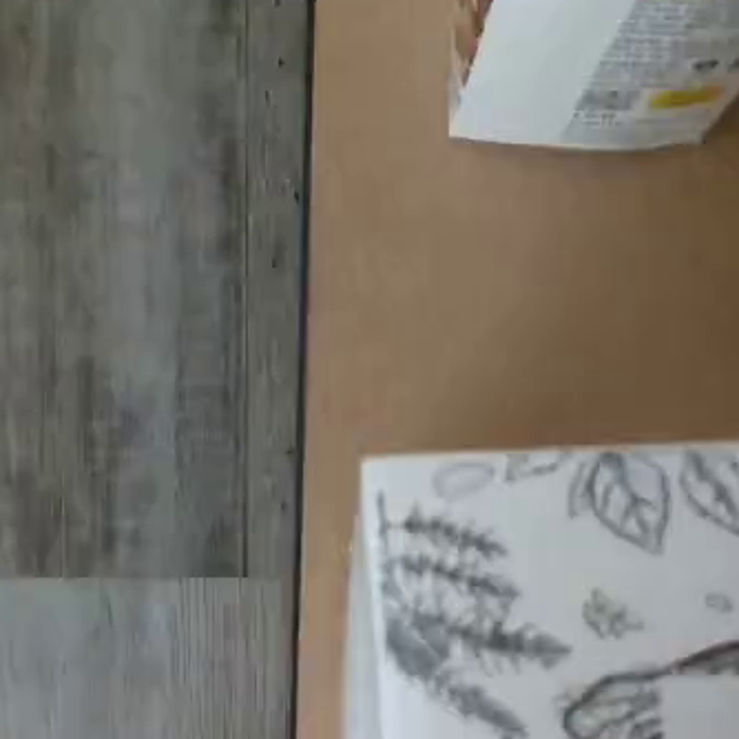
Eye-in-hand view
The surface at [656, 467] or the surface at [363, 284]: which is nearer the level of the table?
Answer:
The surface at [363, 284]
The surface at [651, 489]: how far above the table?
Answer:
~0.177 metres
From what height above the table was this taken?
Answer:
~0.304 metres
